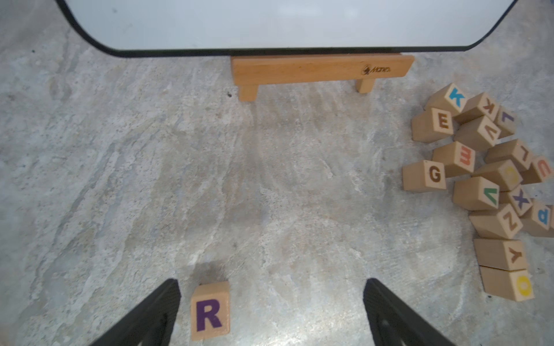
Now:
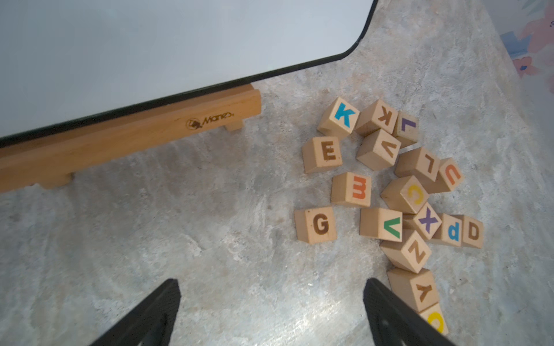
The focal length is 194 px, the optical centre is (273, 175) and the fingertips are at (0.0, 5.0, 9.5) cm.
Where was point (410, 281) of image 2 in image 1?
[503, 243]
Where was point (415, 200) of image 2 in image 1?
[510, 179]
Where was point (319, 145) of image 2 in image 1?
[436, 114]
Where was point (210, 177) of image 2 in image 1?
[342, 123]
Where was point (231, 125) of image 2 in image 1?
[363, 88]
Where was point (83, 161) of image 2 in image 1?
[299, 75]
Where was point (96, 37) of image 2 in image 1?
out of view
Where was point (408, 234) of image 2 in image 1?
[502, 205]
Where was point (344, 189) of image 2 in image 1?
[453, 154]
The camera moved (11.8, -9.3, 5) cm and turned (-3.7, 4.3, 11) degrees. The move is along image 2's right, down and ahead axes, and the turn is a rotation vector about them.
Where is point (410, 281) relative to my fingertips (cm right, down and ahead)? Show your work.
In image 1: (503, 243)
Lens distortion: small
With the camera's turn undone = (503, 243) rotated by (3.7, -4.3, -11) degrees = (475, 185)
Shift in y = 185 - 281 = -96 px
Pixels from centre = 185 - 175 = 10 px
Depth = (focal length * move down - pixels from centre * move ahead) / shift = (194 * (-9.3) - 10 * 5) / (-96) = (-1804.2 - 50) / (-96) = -1854.2 / (-96) = 19.3 cm
Right of the camera ~ 13.7 cm
Down from the camera ~ 9.9 cm
From the fingertips = (right, down, depth) - fingertips = (13.7, 9.9, 19.3) - (0.0, 5.0, 9.5) = (13.7, 4.9, 9.8) cm
Between the fingers? no
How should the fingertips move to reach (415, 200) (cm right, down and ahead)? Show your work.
In image 1: (510, 179)
Lens distortion: small
With the camera's turn undone = (510, 179) rotated by (3.7, -4.3, -11) degrees = (474, 126)
Shift in y = 126 - 200 = -74 px
Pixels from centre = 126 - 175 = -49 px
Depth = (focal length * move down - pixels from centre * move ahead) / shift = (194 * (-9.3) - (-49) * 5) / (-74) = (-1804.2 - (-245)) / (-74) = -1559.2 / (-74) = 21.1 cm
Right of the camera = (x - centre x) * depth / focal length = (415 - 273) * 21.1 / 194 = 15.4 cm
Down from the camera = (y - centre y) * depth / focal length = (200 - 175) * 21.1 / 194 = 2.7 cm
From the fingertips = (right, down, depth) - fingertips = (15.4, 2.7, 21.1) - (0.0, 5.0, 9.5) = (15.4, -2.3, 11.6) cm
Between the fingers? no
